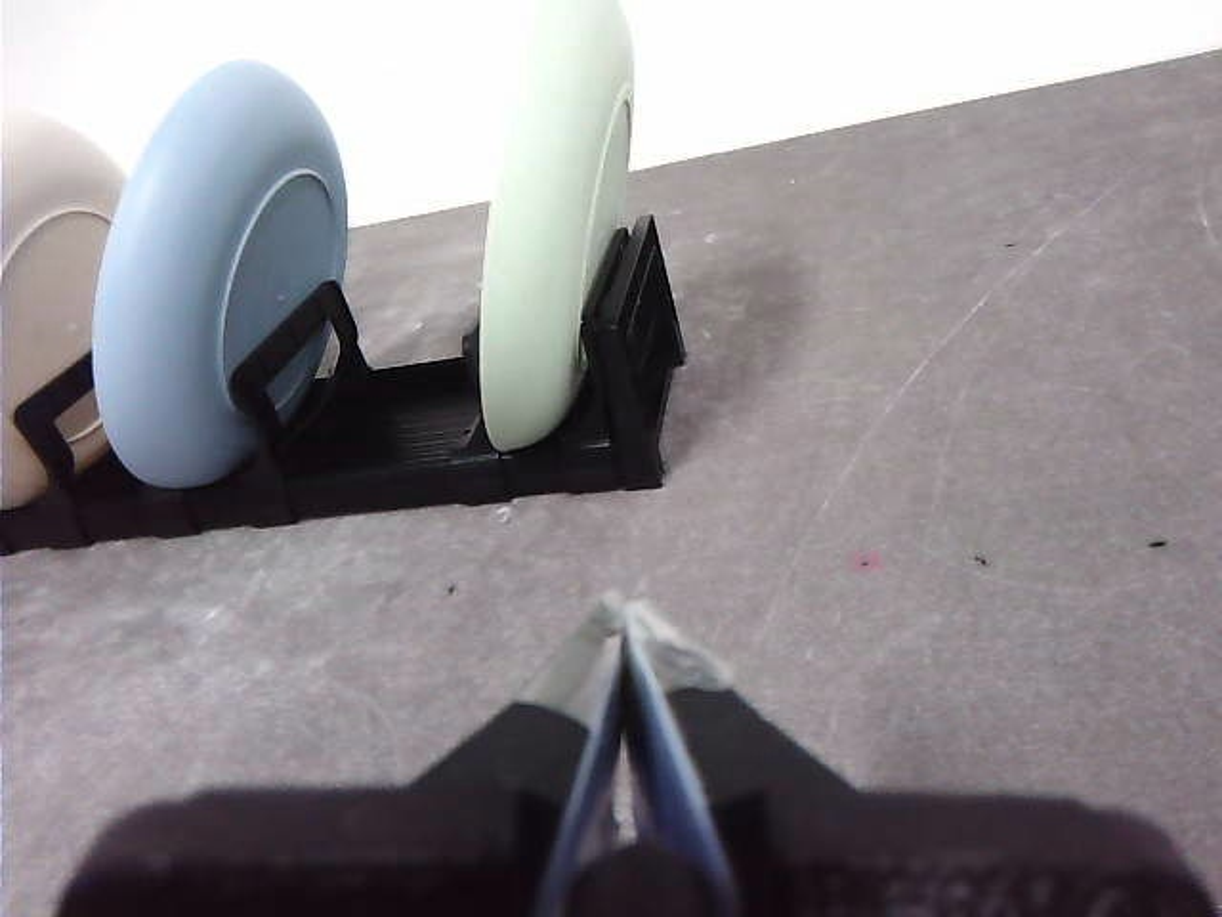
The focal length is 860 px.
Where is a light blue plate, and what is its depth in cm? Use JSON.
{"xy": [231, 218], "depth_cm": 33.8}
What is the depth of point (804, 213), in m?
0.577
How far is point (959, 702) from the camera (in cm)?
24.6
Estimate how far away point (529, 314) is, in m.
0.291
